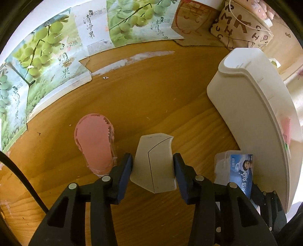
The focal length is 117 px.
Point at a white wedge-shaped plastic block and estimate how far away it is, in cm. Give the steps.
Location: (154, 162)
Edge pixels: (133, 164), (173, 162)
Apparent size = sqrt((173 - 133)^2 + (164 - 162)^2) = 40 px
True size ≈ 3.9 cm
Depth = focal length * true size / apparent size = 117 * 3.9 / 40 = 11.4 cm
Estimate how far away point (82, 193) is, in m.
0.06
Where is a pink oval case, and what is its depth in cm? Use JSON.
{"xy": [95, 143], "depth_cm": 11.1}
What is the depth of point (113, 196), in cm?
6.3
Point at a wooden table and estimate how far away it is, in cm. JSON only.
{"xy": [151, 98], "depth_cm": 15.2}
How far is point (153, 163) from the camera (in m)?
0.10
